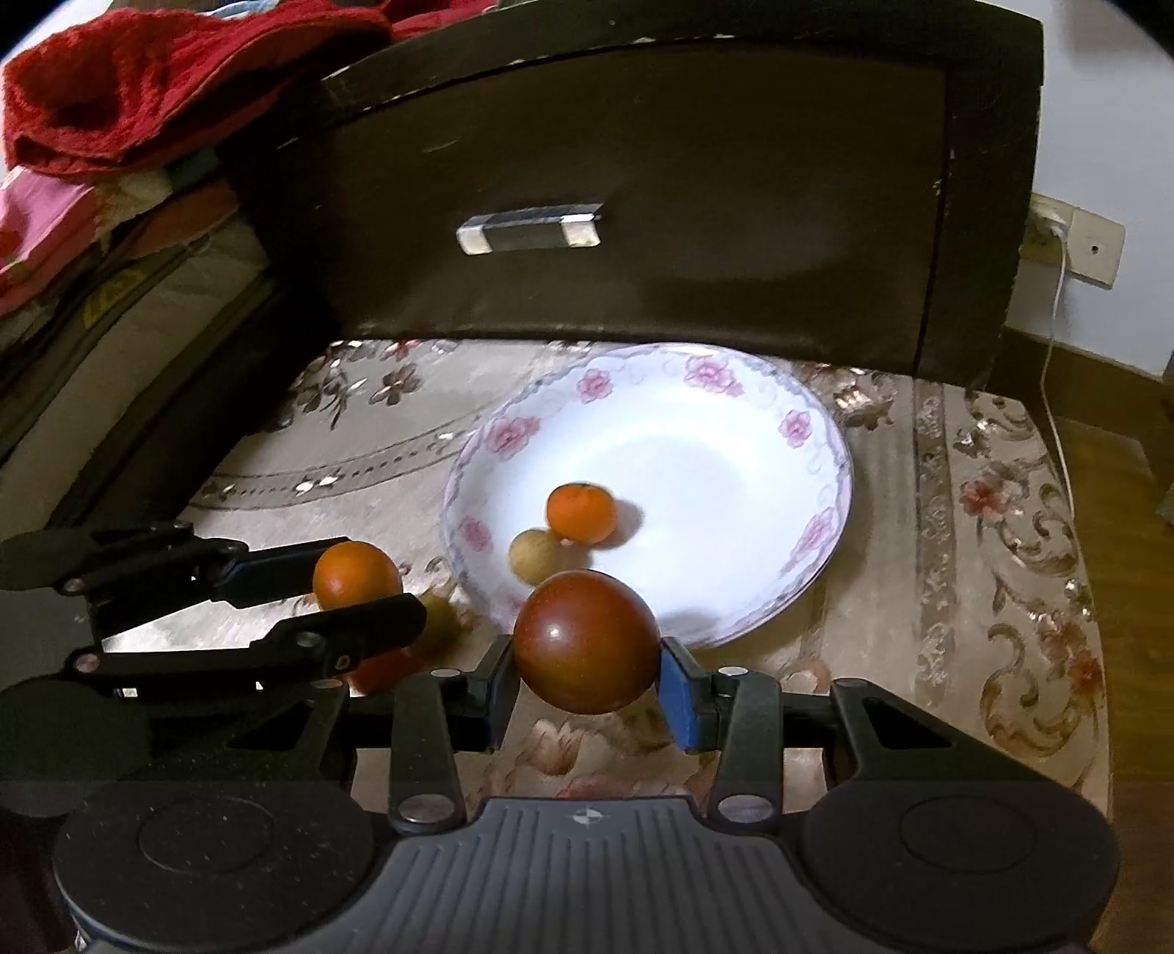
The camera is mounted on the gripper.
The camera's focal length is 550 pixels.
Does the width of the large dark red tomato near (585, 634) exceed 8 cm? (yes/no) No
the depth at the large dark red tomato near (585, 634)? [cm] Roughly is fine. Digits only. 12
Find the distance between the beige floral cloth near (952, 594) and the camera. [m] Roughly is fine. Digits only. 0.19
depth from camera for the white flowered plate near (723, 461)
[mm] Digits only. 256
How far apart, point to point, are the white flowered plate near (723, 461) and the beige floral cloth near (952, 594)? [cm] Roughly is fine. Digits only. 12
